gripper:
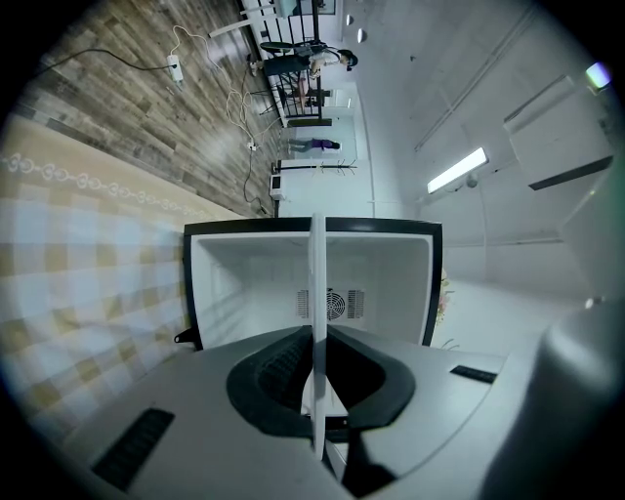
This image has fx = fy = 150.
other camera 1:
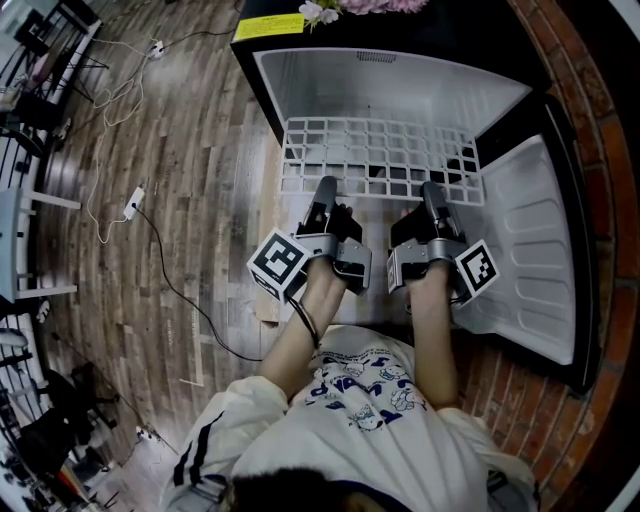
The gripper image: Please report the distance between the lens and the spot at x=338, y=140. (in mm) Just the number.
3069
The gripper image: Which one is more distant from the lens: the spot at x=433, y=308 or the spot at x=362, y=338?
spot at x=433, y=308
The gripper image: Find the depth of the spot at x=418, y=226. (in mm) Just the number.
199
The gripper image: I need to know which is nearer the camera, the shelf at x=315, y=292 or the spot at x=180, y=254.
shelf at x=315, y=292
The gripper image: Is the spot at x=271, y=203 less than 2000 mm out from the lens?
no
